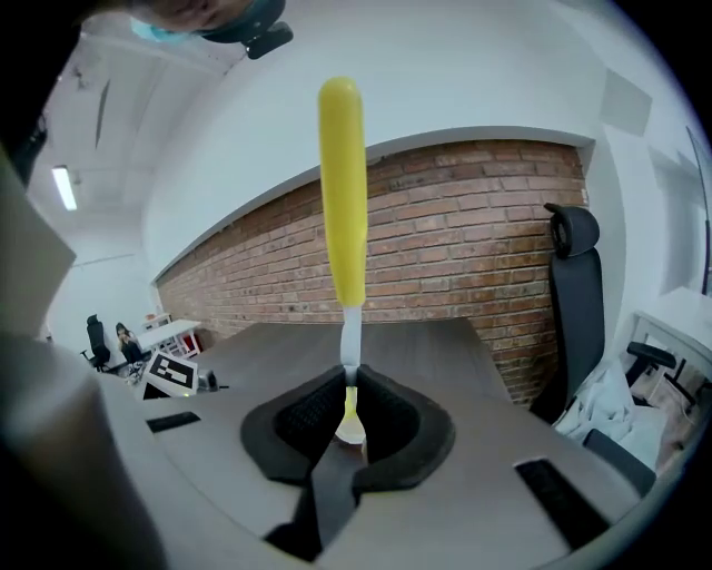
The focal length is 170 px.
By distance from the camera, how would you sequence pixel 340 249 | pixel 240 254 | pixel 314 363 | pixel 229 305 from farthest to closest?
pixel 229 305, pixel 240 254, pixel 314 363, pixel 340 249

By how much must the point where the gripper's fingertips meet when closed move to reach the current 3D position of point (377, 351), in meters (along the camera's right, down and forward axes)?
(0.078, 0.172, 0.412)

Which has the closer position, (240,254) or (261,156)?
(261,156)

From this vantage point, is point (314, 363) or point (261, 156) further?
point (261, 156)

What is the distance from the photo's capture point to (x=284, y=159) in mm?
568

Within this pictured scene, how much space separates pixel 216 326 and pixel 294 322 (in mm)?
1068

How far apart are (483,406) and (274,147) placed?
1071mm

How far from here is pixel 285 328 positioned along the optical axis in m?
0.83

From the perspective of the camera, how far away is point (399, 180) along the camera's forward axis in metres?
0.57

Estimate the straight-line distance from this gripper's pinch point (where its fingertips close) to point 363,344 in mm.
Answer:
500

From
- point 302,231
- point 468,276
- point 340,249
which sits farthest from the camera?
point 302,231

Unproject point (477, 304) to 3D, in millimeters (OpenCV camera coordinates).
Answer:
(477, 90, 571)

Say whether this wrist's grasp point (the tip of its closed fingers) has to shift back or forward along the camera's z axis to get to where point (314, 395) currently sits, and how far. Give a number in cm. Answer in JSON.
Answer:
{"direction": "back", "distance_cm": 3.6}

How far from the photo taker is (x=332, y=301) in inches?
30.88

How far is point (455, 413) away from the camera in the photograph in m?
0.25

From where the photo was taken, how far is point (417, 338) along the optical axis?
538mm

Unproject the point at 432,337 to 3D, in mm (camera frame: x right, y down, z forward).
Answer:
(257, 190, 522)

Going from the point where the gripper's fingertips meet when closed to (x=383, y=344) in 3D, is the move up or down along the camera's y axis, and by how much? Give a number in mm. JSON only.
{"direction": "down", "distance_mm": 163}

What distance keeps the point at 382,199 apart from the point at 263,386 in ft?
2.50

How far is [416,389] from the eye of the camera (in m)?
0.34

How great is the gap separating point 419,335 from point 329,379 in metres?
0.55

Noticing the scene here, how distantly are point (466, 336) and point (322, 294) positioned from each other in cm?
62.3

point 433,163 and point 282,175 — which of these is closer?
point 433,163

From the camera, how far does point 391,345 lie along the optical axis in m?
0.53

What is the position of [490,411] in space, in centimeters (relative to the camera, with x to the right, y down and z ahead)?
(25.4, 24.6, 22.0)

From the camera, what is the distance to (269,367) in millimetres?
504

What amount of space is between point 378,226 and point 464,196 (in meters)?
0.34
